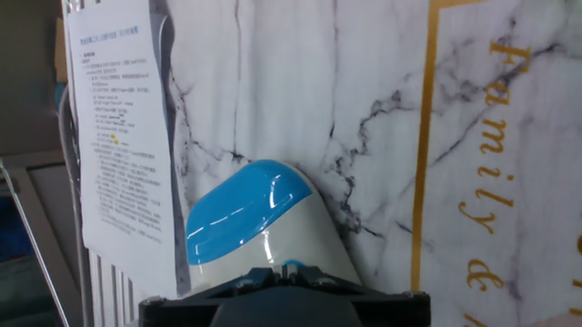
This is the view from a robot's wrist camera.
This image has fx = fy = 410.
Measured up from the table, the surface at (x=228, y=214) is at 0.035 metres.
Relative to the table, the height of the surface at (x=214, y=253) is 0.043 metres.
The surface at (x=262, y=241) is 0.036 metres above the table.
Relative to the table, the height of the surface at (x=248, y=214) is 0.034 metres.
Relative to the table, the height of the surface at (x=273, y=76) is 0.000 metres.
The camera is 0.213 metres above the table.
